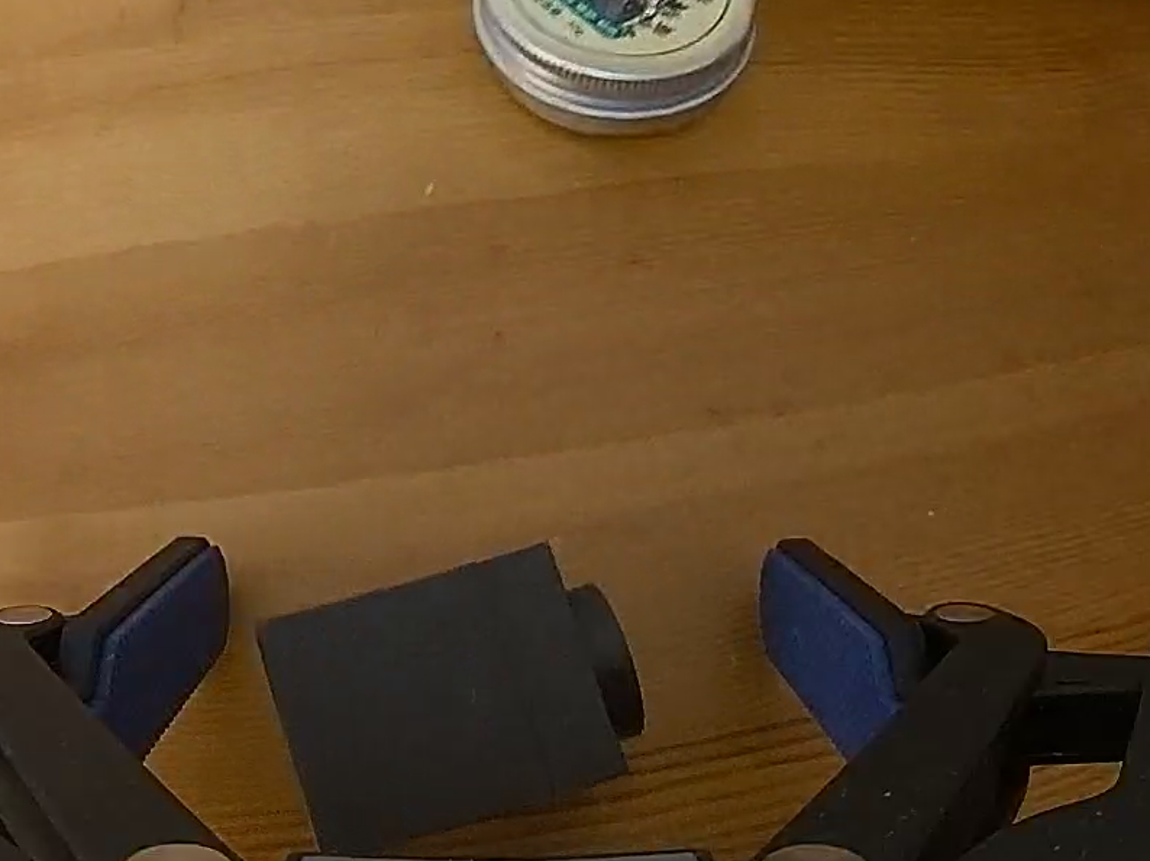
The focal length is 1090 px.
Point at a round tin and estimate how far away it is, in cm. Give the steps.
Position in the image: (616, 2)
Edges: (474, 8), (753, 8)
Size in pixels = 753 - 474 = 279 px
Actual size ≈ 5.2 cm
Depth = focal length × actual size / size in pixels = 1090 × 5.2 / 279 = 20.3 cm
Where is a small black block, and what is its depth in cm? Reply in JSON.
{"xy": [446, 701], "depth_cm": 12.1}
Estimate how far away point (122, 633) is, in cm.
10.8
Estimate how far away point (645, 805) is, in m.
0.148
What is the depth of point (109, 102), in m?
0.202
